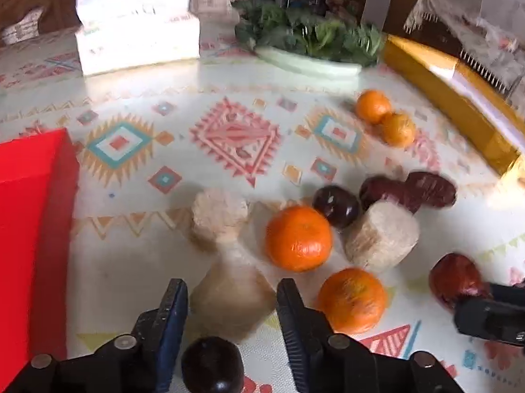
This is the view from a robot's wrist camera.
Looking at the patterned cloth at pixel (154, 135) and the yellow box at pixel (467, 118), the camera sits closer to the patterned cloth.
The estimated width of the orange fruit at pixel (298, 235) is 0.034 m.
